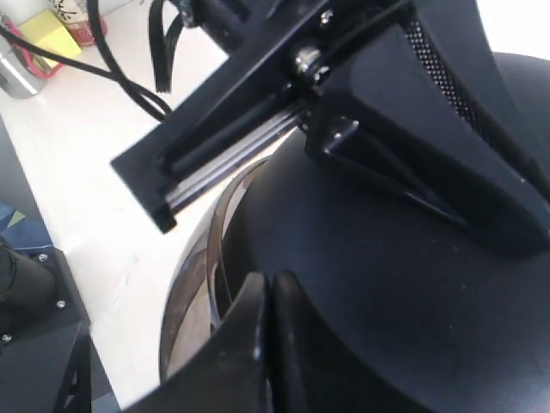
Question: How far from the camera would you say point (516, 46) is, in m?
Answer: 0.627 m.

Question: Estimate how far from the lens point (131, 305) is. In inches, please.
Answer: 21.4 in.

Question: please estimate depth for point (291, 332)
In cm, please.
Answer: 8.4 cm.

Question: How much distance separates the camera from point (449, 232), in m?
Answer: 0.135 m.

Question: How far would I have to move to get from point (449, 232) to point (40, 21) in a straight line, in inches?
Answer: 30.1 in.

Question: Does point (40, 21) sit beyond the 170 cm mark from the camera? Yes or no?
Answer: No.

